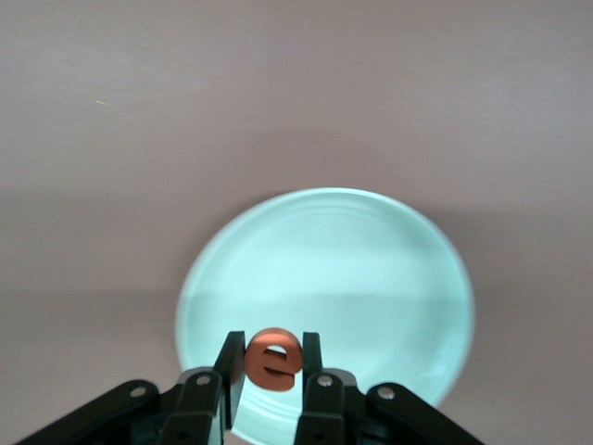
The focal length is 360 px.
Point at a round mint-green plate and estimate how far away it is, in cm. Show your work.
Location: (346, 264)
Opposite edges: (192, 267), (472, 308)
Size in the image = √((472 - 192)² + (308 - 267)²) = 283 px
Real size ≈ 19.0 cm
Depth = focal length × real size / size in the image = 360 × 19.0 / 283 = 24.2 cm
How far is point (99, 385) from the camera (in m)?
0.267
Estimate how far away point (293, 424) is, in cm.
27.1
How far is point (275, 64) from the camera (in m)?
0.228
